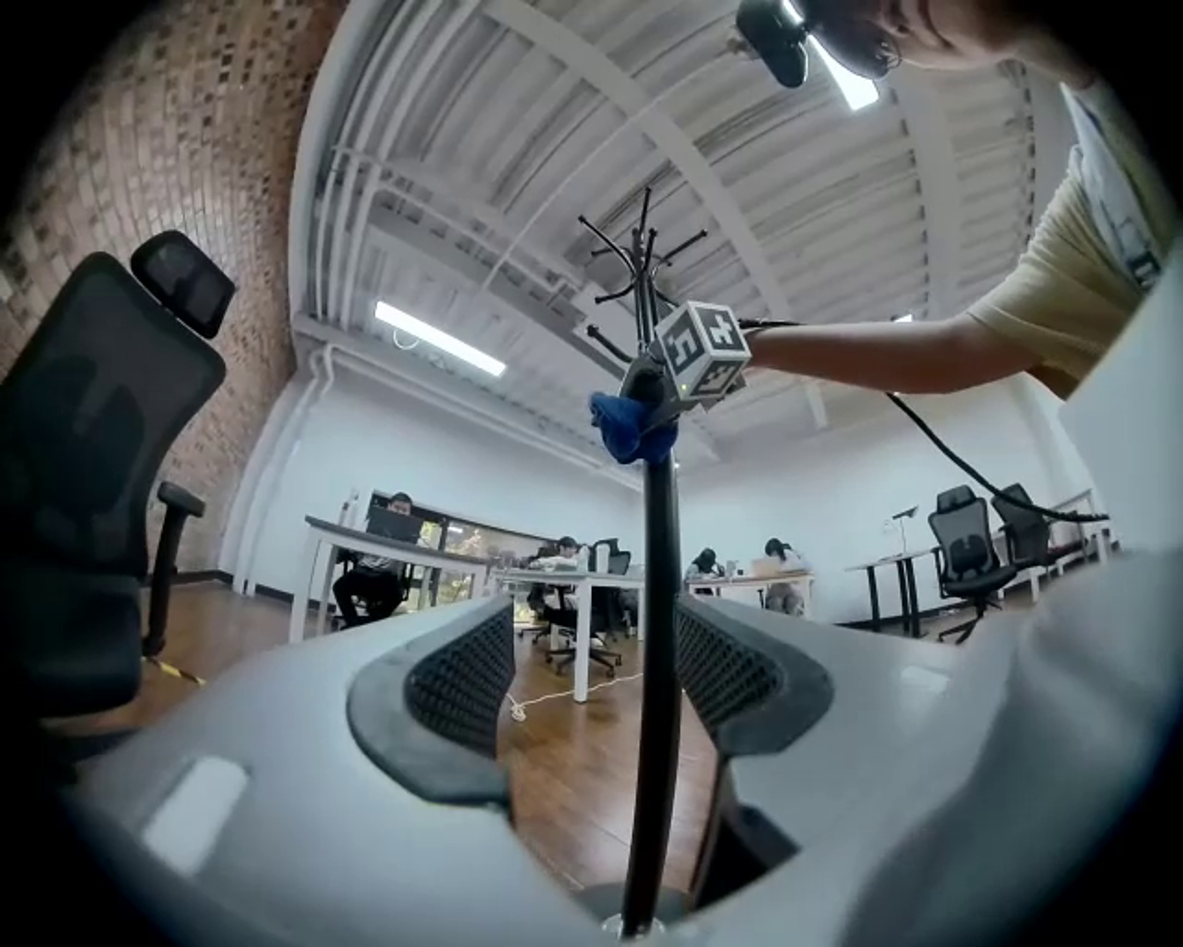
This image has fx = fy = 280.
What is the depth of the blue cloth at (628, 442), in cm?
38.2
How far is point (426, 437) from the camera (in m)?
3.10
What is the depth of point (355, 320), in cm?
227.6
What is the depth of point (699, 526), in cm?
429.0
